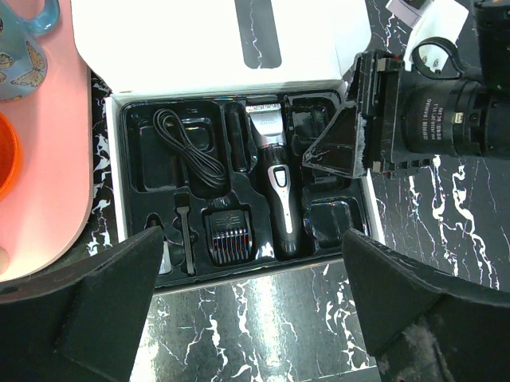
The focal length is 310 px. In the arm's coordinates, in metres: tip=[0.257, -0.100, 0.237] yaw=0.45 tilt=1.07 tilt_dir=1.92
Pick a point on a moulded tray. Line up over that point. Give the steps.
Moulded tray: pixel (143, 179)
Spot straight below the gripper: (222, 245)
Offset right in the image ≈ -0.085 m
Offset up in the image ≈ 0.069 m
Image right, in the arm's axes = (cos(yaw), sin(yaw)) = (cos(0.45), sin(0.45)) = (0.900, 0.435)
Image up, in the arm's axes = (-sin(yaw), cos(yaw)) = (-0.435, 0.900)
Move = offset right × image right + offset up × image up = -0.085 × (0.900, 0.435) + 0.069 × (-0.435, 0.900) = (-0.107, 0.025) m
Goal = tip + move = (0.257, -0.100) + (-0.107, 0.025) = (0.150, -0.075) m
Length of the move = √((-0.107)² + 0.025²) = 0.110 m
Lined up to begin with (within 0.02 m)? 0.110 ≥ 0.02, so no
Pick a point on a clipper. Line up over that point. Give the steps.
Clipper: pixel (279, 199)
Spot straight below the gripper: (222, 245)
Offset right in the image ≈ 0.060 m
Offset up in the image ≈ 0.051 m
Image right, in the arm's axes = (cos(yaw), sin(yaw)) = (cos(0.45), sin(0.45)) = (0.900, 0.435)
Image up, in the arm's axes = (-sin(yaw), cos(yaw)) = (-0.435, 0.900)
Move = offset right × image right + offset up × image up = 0.060 × (0.900, 0.435) + 0.051 × (-0.435, 0.900) = (0.032, 0.072) m
Goal = tip + move = (0.257, -0.100) + (0.032, 0.072) = (0.289, -0.028) m
Length of the move = √(0.032² + 0.072²) = 0.079 m
Lined up to begin with (within 0.02 m)? 0.079 ≥ 0.02, so no
